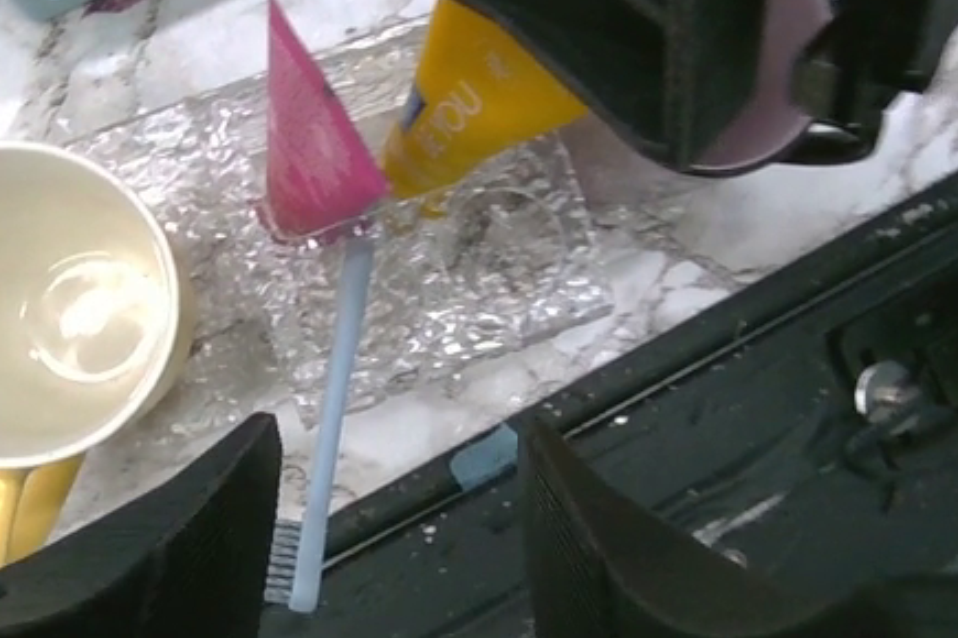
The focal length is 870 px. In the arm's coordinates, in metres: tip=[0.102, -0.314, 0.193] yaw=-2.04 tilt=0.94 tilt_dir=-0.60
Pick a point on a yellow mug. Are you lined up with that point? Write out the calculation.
Yellow mug: at (16, 306)
Going straight down, the gripper lands at: (358, 417)
Gap right in the picture ≈ -0.111 m
Gap up in the picture ≈ 0.035 m
Picture right, in the arm's axes = (cos(yaw), sin(yaw)) = (cos(-2.04), sin(-2.04)) = (-0.452, -0.892)
Picture up, in the arm's axes = (-sin(yaw), cos(yaw)) = (0.892, -0.452)
Move = gap right * picture right + gap up * picture up = -0.111 * (-0.452, -0.892) + 0.035 * (0.892, -0.452) = (0.081, 0.083) m
Goal = tip + move = (0.102, -0.314) + (0.081, 0.083) = (0.183, -0.231) m
Distance to move = sqrt(0.081^2 + 0.083^2) = 0.116 m
Lined up (within 0.02 m)? 0.116 >= 0.02, so no
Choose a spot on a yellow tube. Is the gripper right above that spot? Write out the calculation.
Yellow tube: at (485, 97)
Going straight down, the gripper lands at: (358, 417)
Gap right in the picture ≈ 0.029 m
Gap up in the picture ≈ 0.080 m
Picture right, in the arm's axes = (cos(yaw), sin(yaw)) = (cos(-2.04), sin(-2.04)) = (-0.452, -0.892)
Picture up, in the arm's axes = (-sin(yaw), cos(yaw)) = (0.892, -0.452)
Move = gap right * picture right + gap up * picture up = 0.029 * (-0.452, -0.892) + 0.080 * (0.892, -0.452) = (0.058, -0.062) m
Goal = tip + move = (0.102, -0.314) + (0.058, -0.062) = (0.160, -0.376) m
Distance to move = sqrt(0.058^2 + (-0.062)^2) = 0.085 m
Lined up (within 0.02 m)? 0.085 >= 0.02, so no
